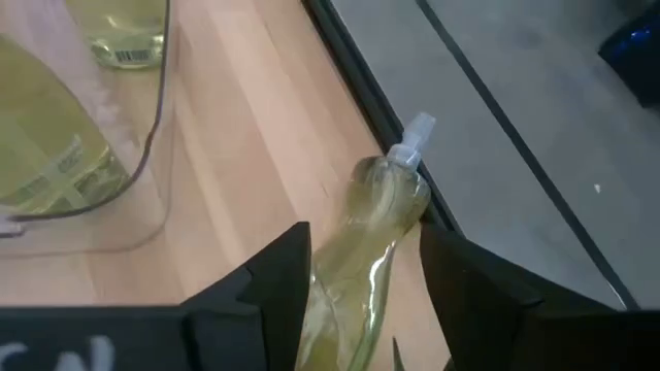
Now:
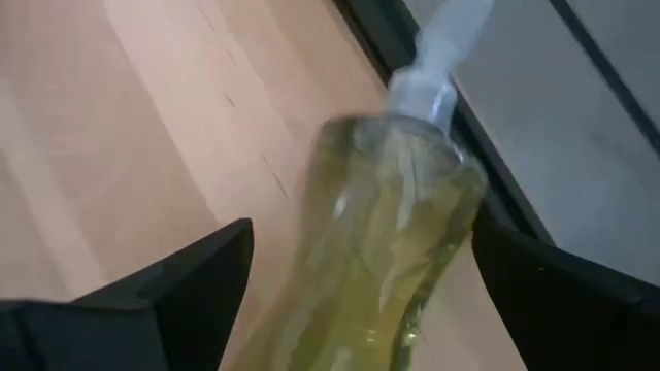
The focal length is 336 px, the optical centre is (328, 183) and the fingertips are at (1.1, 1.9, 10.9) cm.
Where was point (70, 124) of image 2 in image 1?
[226, 152]
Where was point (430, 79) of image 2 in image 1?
[408, 148]
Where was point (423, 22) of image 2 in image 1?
[404, 124]
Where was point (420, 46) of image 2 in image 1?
[404, 135]
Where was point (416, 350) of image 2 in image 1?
[388, 291]
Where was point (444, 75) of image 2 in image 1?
[415, 147]
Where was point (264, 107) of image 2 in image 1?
[318, 149]
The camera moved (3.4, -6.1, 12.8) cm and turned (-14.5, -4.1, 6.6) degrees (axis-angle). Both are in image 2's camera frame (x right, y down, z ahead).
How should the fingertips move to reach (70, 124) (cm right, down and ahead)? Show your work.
In image 1: (226, 152)
Lens distortion: small
With the camera's turn undone = (226, 152) rotated by (14.5, 4.1, -6.6) degrees = (239, 75)
Disparity in x = 239 - 70 = 169 px
Pixels from centre = 239 - 328 = -89 px
Depth = (focal length · move right - pixels from centre · move ahead) / disparity = (336 · 3.4 - (-89) · 12.8) / 169 = (1142.4 - (-1139.2)) / 169 = 2281.6 / 169 = 13.5 cm
Right of the camera = (x - centre x) · depth / focal length = (70 - 328) · 13.5 / 336 = -10.4 cm
Down from the camera = (y - centre y) · depth / focal length = (124 - 183) · 13.5 / 336 = -2.4 cm
Offset = (right, down, depth) - fingertips = (-10.4, -2.4, 13.5) - (1.1, 1.9, 10.9) = (-11.5, -4.3, 2.6) cm
Would the fingertips close on that exact spot? no
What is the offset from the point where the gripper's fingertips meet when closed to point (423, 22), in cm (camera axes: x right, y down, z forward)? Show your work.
In image 1: (404, 124)
Lens distortion: small
With the camera's turn undone = (404, 124) rotated by (14.5, 4.1, -6.6) degrees = (424, 17)
Disparity in y = 17 - 22 = -5 px, too small to triangulate
Depth ≈ 16.4 cm
Right of the camera = (x - centre x) · depth / focal length = (423 - 328) · 16.4 / 336 = 4.6 cm
Down from the camera = (y - centre y) · depth / focal length = (22 - 183) · 16.4 / 336 = -7.9 cm
Offset = (right, down, depth) - fingertips = (4.6, -7.9, 16.4) - (1.1, 1.9, 10.9) = (3.5, -9.8, 5.5) cm
Would the fingertips close on that exact spot? no
